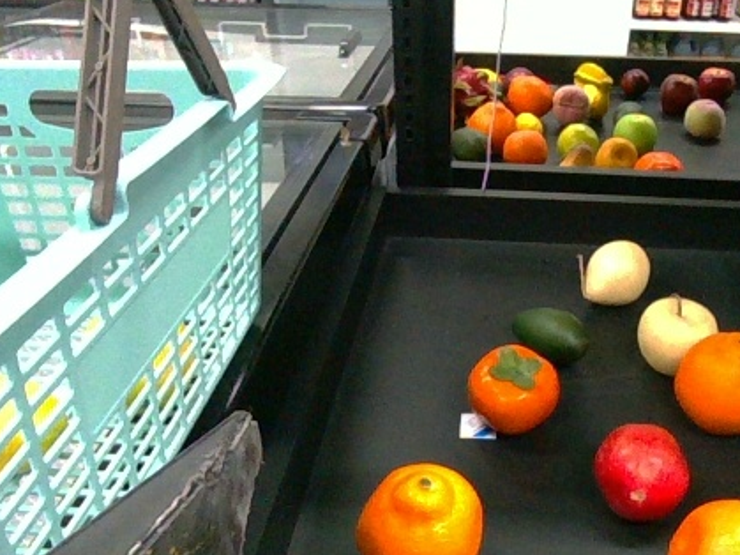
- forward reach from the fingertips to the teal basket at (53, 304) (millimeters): 139
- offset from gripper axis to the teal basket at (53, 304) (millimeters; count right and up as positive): (-160, -60)
